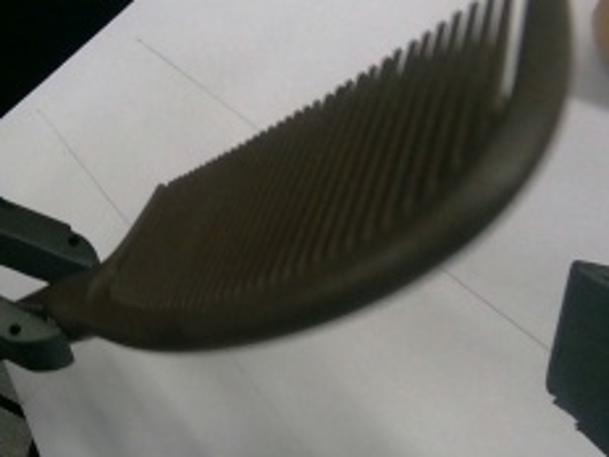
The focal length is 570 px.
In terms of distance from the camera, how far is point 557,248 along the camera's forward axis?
0.24 meters

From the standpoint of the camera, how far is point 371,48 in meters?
0.33

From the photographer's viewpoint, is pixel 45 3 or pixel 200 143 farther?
pixel 45 3

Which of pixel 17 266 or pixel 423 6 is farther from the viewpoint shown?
pixel 423 6

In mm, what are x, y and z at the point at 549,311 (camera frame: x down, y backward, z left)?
(31, -227, -89)

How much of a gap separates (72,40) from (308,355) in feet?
3.33

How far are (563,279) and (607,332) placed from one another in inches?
6.01

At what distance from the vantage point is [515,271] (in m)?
0.24

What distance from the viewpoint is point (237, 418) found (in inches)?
9.59

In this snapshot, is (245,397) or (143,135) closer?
(245,397)

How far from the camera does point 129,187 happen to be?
0.34m

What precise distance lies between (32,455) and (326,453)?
0.16 m

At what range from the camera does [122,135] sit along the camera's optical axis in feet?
1.23

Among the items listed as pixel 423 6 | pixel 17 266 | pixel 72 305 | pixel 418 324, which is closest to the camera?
pixel 72 305

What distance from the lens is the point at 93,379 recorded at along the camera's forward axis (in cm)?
27.9

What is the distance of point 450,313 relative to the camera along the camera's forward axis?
23.9cm

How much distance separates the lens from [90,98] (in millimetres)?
410

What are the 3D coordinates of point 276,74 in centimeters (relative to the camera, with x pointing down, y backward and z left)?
(-9.3, -35.0, 1.8)

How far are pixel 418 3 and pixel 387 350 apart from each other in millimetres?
204

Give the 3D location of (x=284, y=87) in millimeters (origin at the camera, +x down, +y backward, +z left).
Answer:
(-83, -341, 13)

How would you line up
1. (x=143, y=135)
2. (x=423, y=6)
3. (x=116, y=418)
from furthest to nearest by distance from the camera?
(x=143, y=135), (x=423, y=6), (x=116, y=418)

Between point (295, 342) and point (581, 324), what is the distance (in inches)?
6.72
